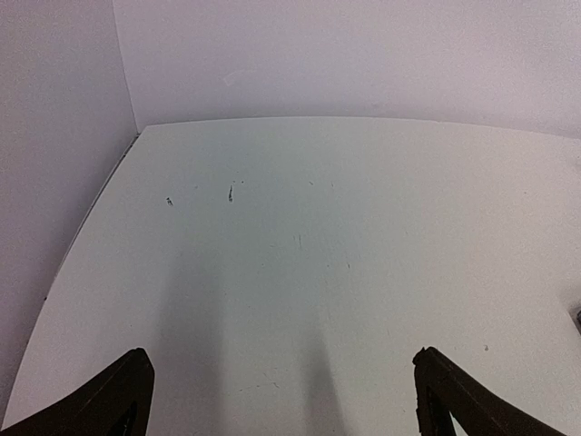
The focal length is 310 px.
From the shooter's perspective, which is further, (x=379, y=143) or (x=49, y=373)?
(x=379, y=143)

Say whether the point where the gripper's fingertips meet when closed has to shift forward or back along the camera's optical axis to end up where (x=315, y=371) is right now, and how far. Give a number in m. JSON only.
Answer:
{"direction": "forward", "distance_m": 0.079}

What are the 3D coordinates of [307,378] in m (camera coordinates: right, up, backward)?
(0.015, -0.100, -0.169)

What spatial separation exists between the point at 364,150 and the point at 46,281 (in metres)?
0.379

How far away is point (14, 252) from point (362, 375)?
10.93 inches

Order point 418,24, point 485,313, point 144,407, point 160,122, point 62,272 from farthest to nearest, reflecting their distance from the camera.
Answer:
1. point 160,122
2. point 418,24
3. point 62,272
4. point 485,313
5. point 144,407

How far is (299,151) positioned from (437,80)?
0.284m

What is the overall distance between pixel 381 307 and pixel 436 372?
0.132m

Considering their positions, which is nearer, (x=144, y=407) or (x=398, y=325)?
(x=144, y=407)

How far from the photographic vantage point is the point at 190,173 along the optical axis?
0.341m

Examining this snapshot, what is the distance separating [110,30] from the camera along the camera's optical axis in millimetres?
343

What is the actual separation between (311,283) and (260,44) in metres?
0.344

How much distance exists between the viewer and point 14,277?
0.183 metres

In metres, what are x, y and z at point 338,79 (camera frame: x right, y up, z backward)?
(0.086, 0.204, -0.438)

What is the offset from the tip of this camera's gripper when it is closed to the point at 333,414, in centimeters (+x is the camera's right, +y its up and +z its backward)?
(3.0, -6.2, -5.7)

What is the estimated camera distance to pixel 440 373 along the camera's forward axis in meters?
0.074

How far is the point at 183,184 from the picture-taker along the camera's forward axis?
324 mm

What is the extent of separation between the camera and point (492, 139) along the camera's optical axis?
417mm

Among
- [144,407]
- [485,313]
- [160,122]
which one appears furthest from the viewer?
[160,122]

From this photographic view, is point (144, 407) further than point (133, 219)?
No

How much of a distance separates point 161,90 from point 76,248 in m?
0.288

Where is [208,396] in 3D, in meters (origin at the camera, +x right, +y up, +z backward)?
(-0.044, -0.109, -0.159)

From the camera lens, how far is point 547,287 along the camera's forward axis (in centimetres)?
20.2

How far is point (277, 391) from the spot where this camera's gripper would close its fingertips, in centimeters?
8.7

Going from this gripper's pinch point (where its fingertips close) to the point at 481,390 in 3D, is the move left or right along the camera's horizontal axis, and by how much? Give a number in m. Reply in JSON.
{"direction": "right", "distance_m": 0.053}

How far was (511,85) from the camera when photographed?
43.4cm

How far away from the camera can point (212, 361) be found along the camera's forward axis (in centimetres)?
17.8
